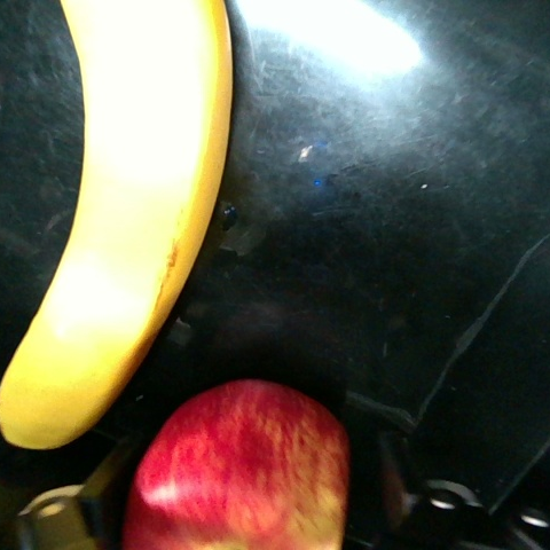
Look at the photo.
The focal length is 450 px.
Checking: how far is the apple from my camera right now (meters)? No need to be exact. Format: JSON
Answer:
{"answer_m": 0.12}
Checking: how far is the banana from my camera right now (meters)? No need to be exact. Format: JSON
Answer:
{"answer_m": 0.10}
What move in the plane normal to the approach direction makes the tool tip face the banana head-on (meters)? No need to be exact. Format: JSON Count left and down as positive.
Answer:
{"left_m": 0.02, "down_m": -0.12}
